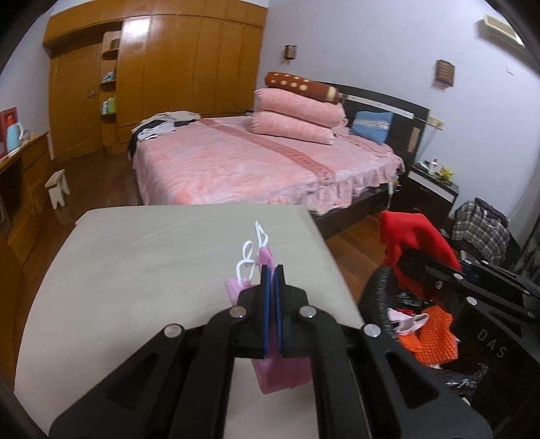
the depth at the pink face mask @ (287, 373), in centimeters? I'd estimate 8.3 centimeters.
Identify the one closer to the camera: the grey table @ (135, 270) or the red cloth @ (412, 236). It looks like the red cloth is nearer.
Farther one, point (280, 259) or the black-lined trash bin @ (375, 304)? Point (280, 259) is the more distant one.
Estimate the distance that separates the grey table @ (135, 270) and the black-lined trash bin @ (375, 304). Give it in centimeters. I get 39.5 centimeters.
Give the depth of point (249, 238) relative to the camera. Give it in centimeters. Depth: 39.8 centimeters.
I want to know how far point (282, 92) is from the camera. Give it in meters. Depth: 1.203 meters.
